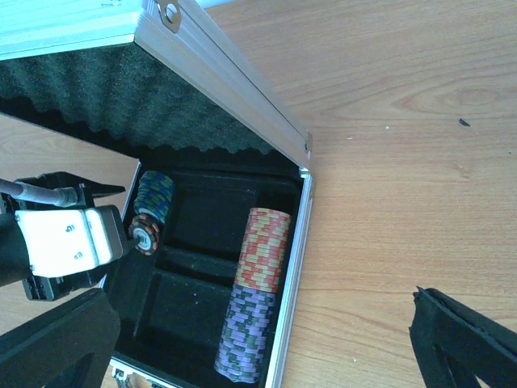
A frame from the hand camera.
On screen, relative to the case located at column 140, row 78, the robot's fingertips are lower.
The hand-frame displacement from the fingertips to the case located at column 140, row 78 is 67 millimeters left, 54 millimeters up and 109 millimeters forward.
